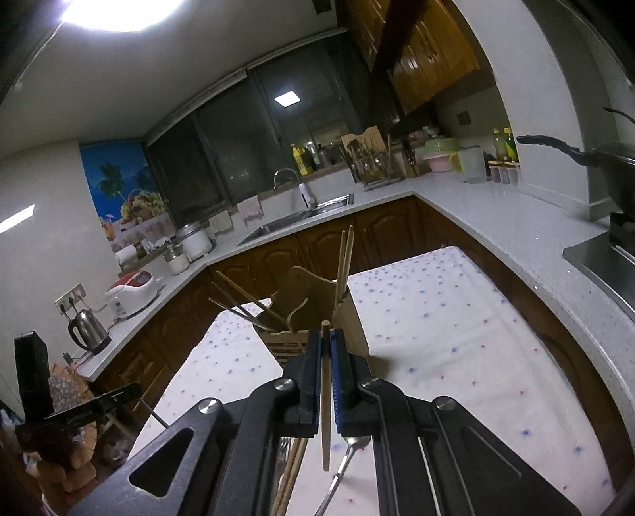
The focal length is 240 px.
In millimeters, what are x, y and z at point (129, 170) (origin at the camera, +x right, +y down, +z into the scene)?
(-1820, -969, 1621)

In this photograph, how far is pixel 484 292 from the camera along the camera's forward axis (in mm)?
390

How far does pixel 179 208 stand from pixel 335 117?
1.745m

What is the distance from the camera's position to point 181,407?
40.8cm

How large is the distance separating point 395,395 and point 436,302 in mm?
417

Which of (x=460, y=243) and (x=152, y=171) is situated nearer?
(x=460, y=243)

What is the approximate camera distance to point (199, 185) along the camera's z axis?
6.706 ft

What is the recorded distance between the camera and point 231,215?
1951 millimetres

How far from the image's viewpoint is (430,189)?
3.475 ft

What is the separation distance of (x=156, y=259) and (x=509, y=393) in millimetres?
2168

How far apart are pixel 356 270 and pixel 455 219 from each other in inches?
32.39

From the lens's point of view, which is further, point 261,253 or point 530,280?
point 261,253

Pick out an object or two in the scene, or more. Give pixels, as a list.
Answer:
- tan wooden chopstick (326,397)

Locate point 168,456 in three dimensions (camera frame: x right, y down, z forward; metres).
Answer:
(-0.043, 0.051, 0.043)

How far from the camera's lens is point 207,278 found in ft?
5.094

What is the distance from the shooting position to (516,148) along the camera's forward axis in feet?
2.297

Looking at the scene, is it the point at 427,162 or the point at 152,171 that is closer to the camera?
the point at 427,162

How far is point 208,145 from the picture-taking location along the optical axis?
1867mm
